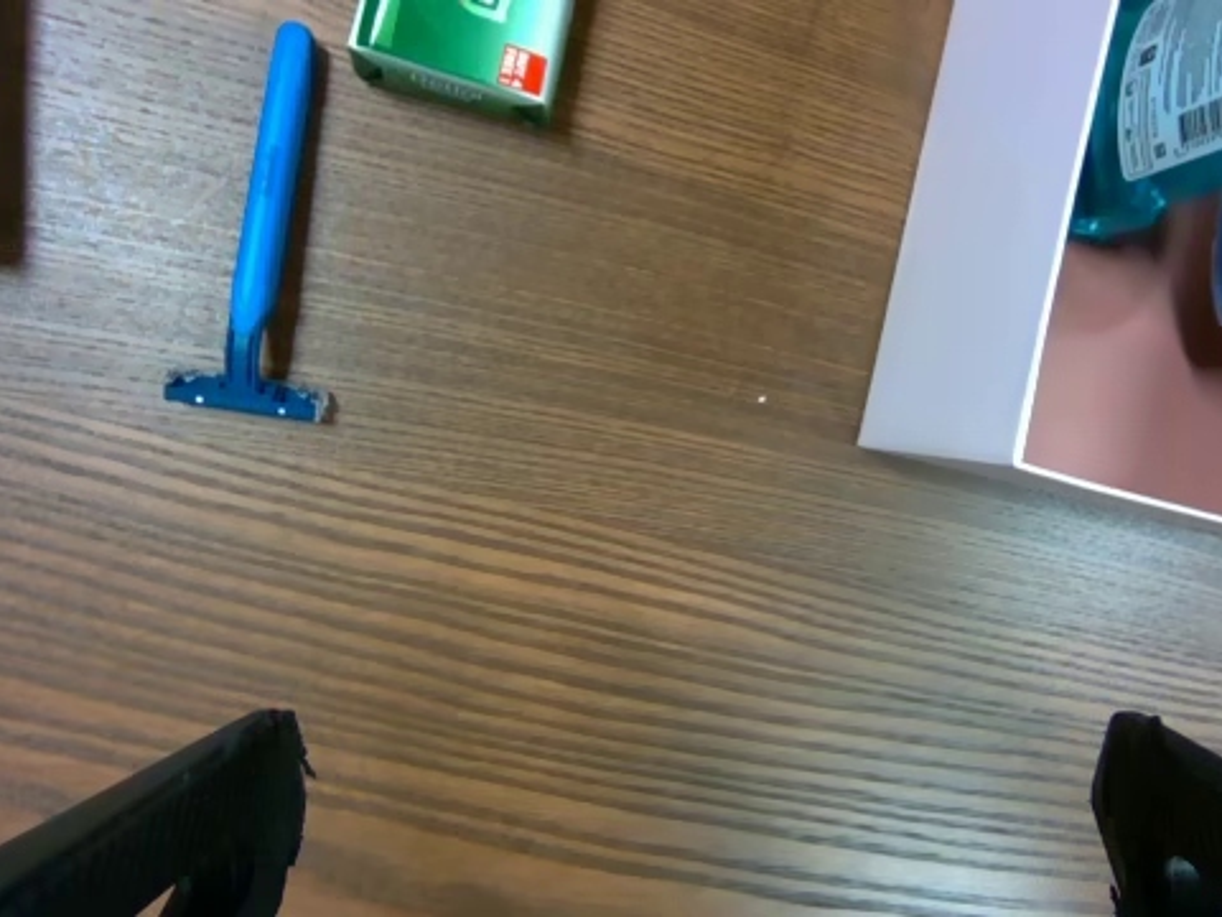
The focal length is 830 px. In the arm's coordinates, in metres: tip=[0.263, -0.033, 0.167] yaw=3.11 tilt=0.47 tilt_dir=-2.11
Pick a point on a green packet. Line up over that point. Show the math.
Green packet: at (469, 54)
Where the gripper would land: (568, 535)
Error right in the image ≈ -0.030 m
Error up in the image ≈ 0.141 m
Image right, in the arm's axes = (cos(yaw), sin(yaw)) = (cos(3.11), sin(3.11)) = (-1.000, 0.032)
Image up, in the arm's axes = (-sin(yaw), cos(yaw)) = (-0.032, -1.000)
Move = error right × image right + error up × image up = -0.030 × (-1.000, 0.032) + 0.141 × (-0.032, -1.000) = (0.025, -0.142) m
Goal = tip + move = (0.263, -0.033) + (0.025, -0.142) = (0.288, -0.175) m
Length of the move = √(0.025² + (-0.142)²) = 0.144 m
Lined up already (within 0.02 m)? 0.144 ≥ 0.02, so no
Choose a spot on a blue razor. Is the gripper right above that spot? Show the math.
Blue razor: at (273, 215)
Where the gripper would land: (568, 535)
Error right in the image ≈ -0.085 m
Error up in the image ≈ 0.096 m
Image right, in the arm's axes = (cos(yaw), sin(yaw)) = (cos(3.11), sin(3.11)) = (-1.000, 0.032)
Image up, in the arm's axes = (-sin(yaw), cos(yaw)) = (-0.032, -1.000)
Move = error right × image right + error up × image up = -0.085 × (-1.000, 0.032) + 0.096 × (-0.032, -1.000) = (0.082, -0.099) m
Goal = tip + move = (0.263, -0.033) + (0.082, -0.099) = (0.345, -0.132) m
Length of the move = √(0.082² + (-0.099)²) = 0.129 m
Lined up (within 0.02 m)? 0.129 ≥ 0.02, so no
